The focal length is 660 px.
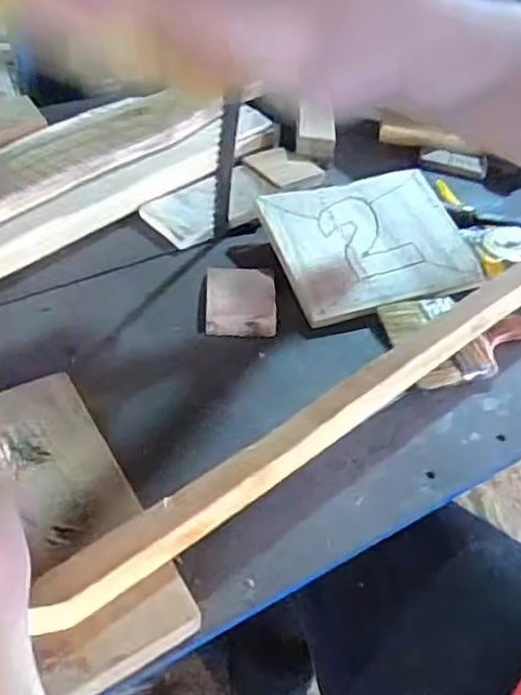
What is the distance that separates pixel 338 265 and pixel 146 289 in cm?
17.1

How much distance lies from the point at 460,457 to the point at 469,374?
0.247 ft

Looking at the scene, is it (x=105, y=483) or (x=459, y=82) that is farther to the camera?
(x=105, y=483)

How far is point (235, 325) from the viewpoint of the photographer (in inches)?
21.73

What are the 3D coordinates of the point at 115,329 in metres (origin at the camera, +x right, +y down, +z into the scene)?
(-0.119, -0.015, 0.538)

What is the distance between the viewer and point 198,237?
622 mm

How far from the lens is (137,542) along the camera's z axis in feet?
1.230

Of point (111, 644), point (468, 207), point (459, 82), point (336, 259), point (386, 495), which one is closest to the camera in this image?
point (459, 82)

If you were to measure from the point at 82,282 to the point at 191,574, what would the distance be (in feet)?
0.931

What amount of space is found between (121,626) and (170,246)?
35.3 cm

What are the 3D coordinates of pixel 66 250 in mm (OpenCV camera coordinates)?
(-177, -88, 592)

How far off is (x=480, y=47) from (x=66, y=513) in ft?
1.111

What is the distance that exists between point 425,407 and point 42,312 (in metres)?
0.320

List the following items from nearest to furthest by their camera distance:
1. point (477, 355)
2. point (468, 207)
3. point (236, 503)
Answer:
point (236, 503)
point (477, 355)
point (468, 207)

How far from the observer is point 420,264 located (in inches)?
23.50

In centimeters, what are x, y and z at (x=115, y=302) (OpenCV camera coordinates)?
(-12.4, -3.9, 56.1)

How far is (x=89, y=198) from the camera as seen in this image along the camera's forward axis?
601 mm

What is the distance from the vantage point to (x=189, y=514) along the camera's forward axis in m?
0.388

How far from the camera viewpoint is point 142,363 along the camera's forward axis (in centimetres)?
52.1

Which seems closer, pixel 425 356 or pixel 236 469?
pixel 236 469

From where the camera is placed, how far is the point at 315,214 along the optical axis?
2.008 ft

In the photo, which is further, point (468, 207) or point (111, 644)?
point (468, 207)

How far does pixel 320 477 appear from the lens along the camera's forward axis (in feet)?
1.525
